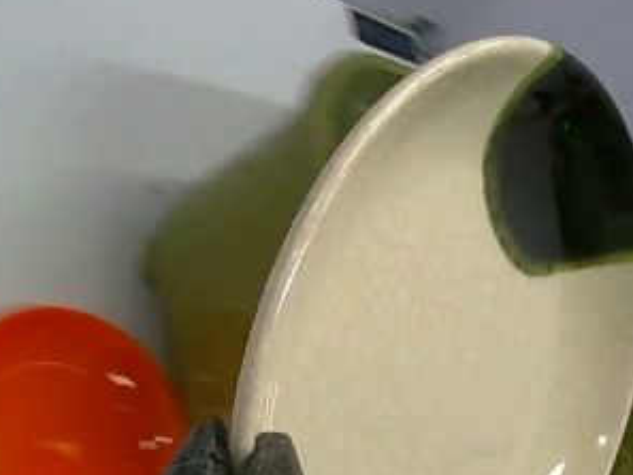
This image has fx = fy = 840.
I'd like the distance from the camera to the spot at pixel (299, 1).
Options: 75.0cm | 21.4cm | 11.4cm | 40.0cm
75.0cm
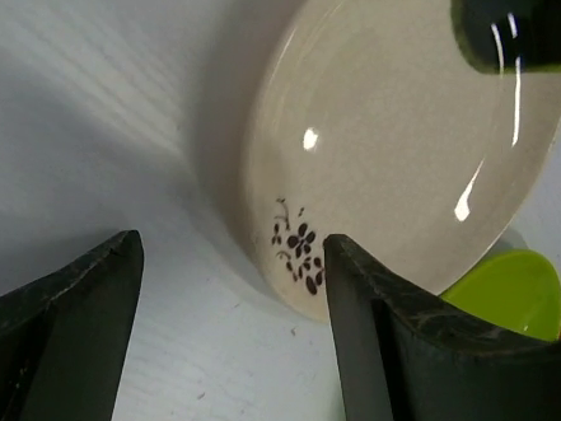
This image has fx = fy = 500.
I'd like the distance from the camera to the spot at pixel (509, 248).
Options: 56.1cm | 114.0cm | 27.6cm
27.6cm
